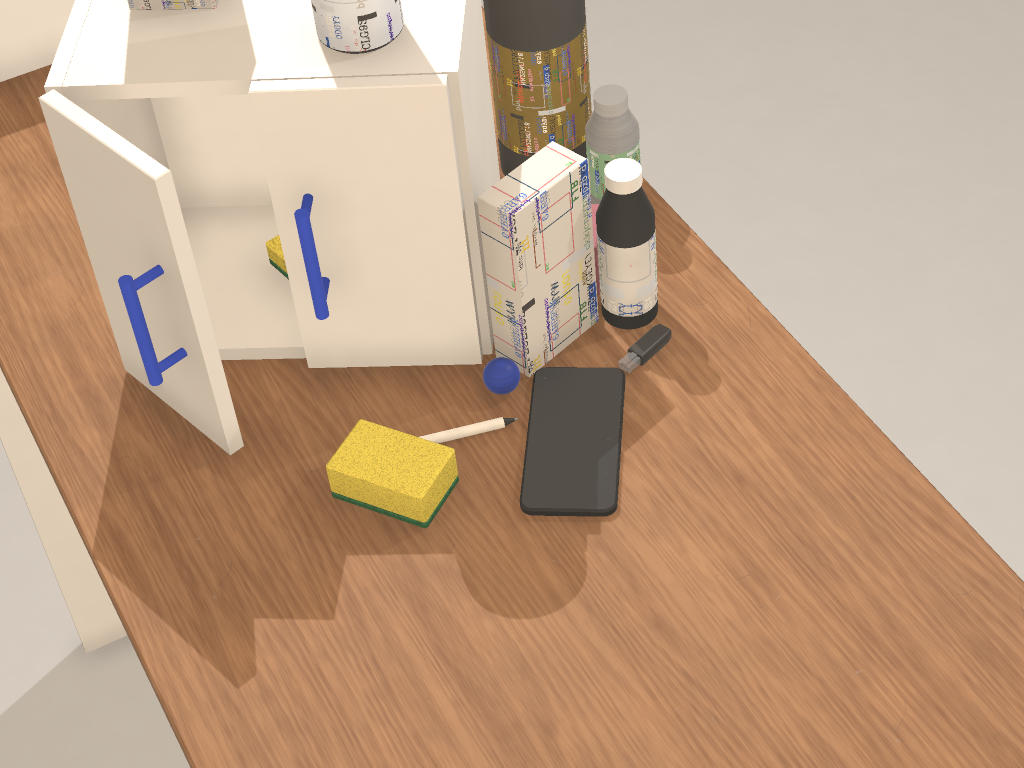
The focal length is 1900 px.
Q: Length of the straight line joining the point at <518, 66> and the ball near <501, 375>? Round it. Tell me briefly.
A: Around 0.3 meters.
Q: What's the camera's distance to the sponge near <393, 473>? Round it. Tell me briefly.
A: Somewhere near 1.5 meters.
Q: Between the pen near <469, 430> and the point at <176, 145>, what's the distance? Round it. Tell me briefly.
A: Straight line: 0.4 meters.
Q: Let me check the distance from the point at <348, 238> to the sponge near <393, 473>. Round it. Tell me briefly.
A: 0.2 meters
